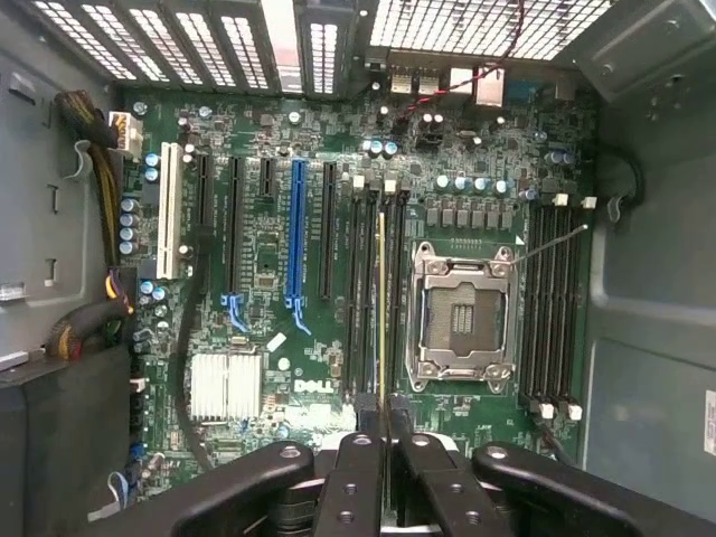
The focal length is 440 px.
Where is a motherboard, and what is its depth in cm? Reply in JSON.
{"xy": [426, 295], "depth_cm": 30.1}
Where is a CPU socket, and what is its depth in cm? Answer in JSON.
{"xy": [461, 299], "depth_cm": 30.3}
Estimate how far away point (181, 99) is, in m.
0.29
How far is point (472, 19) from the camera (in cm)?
22.1
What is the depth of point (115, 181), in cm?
27.5
